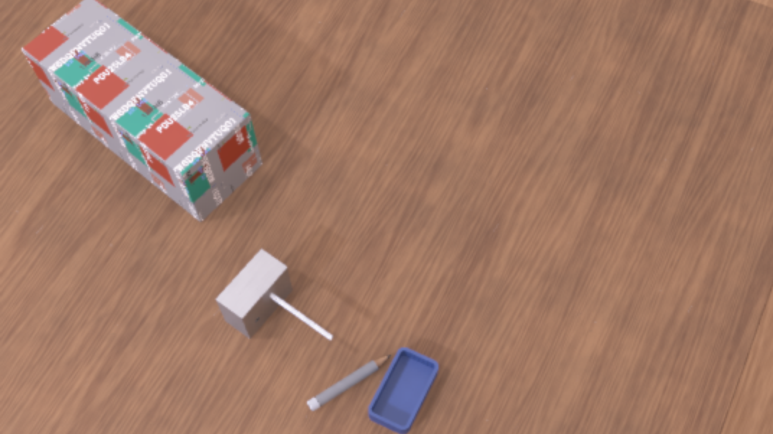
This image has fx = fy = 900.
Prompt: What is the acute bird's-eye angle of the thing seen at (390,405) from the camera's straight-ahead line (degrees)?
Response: About 27°

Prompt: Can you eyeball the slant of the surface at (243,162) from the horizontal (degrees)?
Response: About 90°

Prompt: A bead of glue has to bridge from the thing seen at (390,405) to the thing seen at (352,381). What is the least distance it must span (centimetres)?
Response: About 0.5 cm

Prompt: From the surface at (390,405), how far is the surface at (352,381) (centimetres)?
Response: About 3.9 cm

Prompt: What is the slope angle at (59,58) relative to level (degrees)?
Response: About 0°

